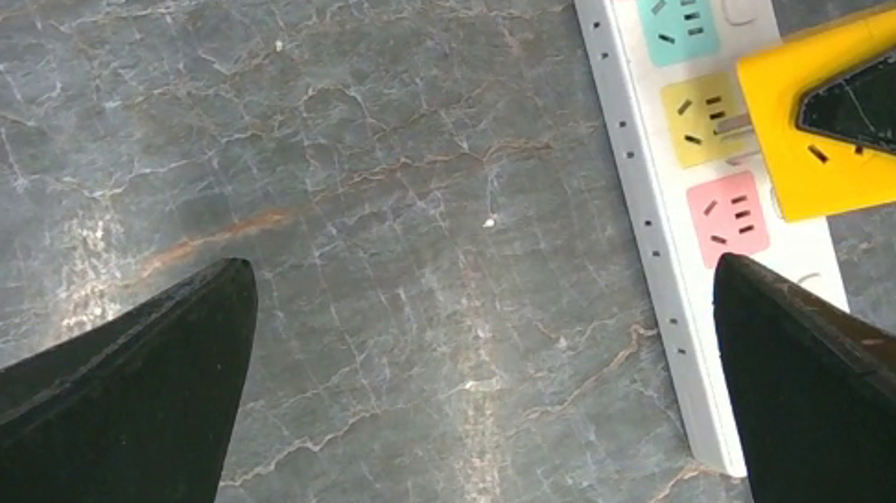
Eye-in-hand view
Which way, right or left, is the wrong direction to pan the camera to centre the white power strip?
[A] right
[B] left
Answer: B
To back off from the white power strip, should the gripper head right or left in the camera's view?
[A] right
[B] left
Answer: B
